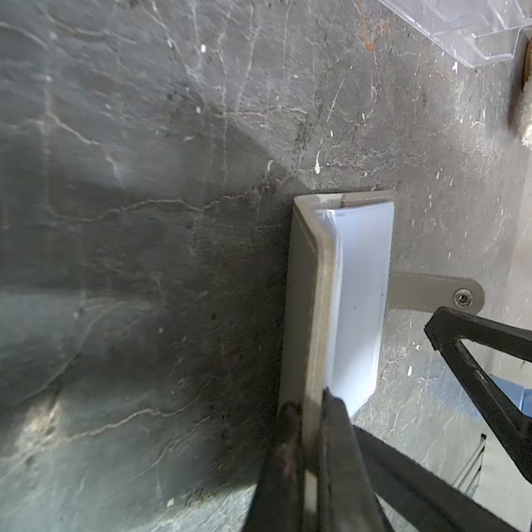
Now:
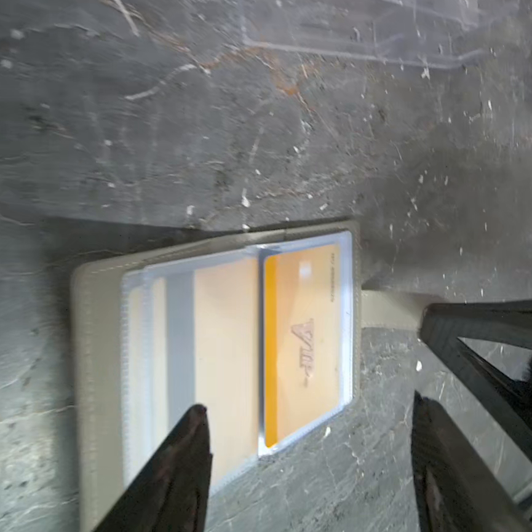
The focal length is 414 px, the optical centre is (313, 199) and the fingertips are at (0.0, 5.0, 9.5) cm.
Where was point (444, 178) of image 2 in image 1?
[450, 178]
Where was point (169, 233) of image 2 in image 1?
[246, 191]
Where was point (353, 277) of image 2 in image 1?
[389, 264]
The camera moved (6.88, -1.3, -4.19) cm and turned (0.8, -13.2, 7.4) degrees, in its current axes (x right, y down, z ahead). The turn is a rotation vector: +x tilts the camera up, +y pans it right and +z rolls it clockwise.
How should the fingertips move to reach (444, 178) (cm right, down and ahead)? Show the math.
Match in image 1: (450, 178)
Lens distortion: small
With the camera's turn undone = (450, 178) rotated by (-0.8, 13.2, -7.4) degrees = (562, 156)
Shift in x = 562 - 444 = 118 px
Pixels from centre = 562 - 313 = 249 px
Depth = (focal length * move right - pixels from centre * move ahead) / shift = (414 * 6.88 - 249 * (-4.19)) / 118 = (2848.32 - (-1043.31)) / 118 = 3891.63 / 118 = 33.0 cm
Right of the camera = (x - centre x) * depth / focal length = (444 - 313) * 33.0 / 414 = 10.4 cm
Down from the camera = (y - centre y) * depth / focal length = (178 - 199) * 33.0 / 414 = -1.7 cm
From the fingertips = (right, down, depth) - fingertips = (10.4, -1.7, 33.0) - (0.0, 5.0, 9.5) = (10.4, -6.7, 23.5) cm
Between the fingers? no
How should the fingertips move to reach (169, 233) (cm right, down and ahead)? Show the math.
Match in image 1: (246, 191)
Lens distortion: small
With the camera's turn undone = (246, 191) rotated by (-0.8, 13.2, -7.4) degrees = (342, 199)
Shift in x = 342 - 169 = 173 px
Pixels from centre = 342 - 313 = 29 px
Depth = (focal length * move right - pixels from centre * move ahead) / shift = (414 * 6.88 - 29 * (-4.19)) / 173 = (2848.32 - (-121.51)) / 173 = 2969.83 / 173 = 17.2 cm
Right of the camera = (x - centre x) * depth / focal length = (169 - 313) * 17.2 / 414 = -6.0 cm
Down from the camera = (y - centre y) * depth / focal length = (233 - 199) * 17.2 / 414 = 1.4 cm
From the fingertips = (right, down, depth) - fingertips = (-6.0, 1.4, 17.2) - (0.0, 5.0, 9.5) = (-6.0, -3.6, 7.7) cm
Between the fingers? no
